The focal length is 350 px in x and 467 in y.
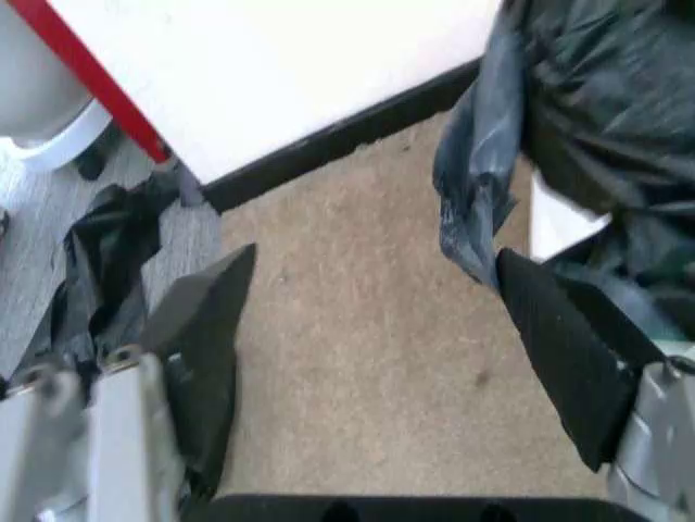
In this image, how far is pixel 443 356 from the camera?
419 millimetres

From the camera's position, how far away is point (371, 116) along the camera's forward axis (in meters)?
0.540

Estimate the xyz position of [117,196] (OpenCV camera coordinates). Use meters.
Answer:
(-0.446, -0.099, 0.679)

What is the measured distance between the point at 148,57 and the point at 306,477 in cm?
43.4

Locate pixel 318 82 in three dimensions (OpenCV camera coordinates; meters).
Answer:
(-0.039, -0.191, 0.492)

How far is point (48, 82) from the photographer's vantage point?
67.0 cm

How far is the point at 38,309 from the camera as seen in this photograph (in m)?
0.681

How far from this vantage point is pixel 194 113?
50.1cm

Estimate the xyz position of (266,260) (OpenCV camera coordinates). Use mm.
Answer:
(-129, -5, 565)

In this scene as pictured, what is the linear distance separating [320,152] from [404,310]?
9.69 inches

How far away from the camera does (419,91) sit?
0.519 metres

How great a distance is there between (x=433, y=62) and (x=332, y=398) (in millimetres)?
369

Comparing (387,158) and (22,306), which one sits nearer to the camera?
(387,158)

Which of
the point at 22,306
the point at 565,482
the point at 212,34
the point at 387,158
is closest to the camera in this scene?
the point at 565,482

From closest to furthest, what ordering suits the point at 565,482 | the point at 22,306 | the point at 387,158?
the point at 565,482
the point at 387,158
the point at 22,306

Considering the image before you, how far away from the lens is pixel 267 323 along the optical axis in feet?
1.705

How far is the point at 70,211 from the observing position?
0.774 meters

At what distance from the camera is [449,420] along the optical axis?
39.2 cm

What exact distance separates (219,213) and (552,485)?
0.573m

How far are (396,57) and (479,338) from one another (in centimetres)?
29.8

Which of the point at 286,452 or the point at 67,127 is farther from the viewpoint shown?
the point at 67,127

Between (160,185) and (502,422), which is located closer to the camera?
(502,422)

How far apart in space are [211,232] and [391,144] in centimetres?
34.0
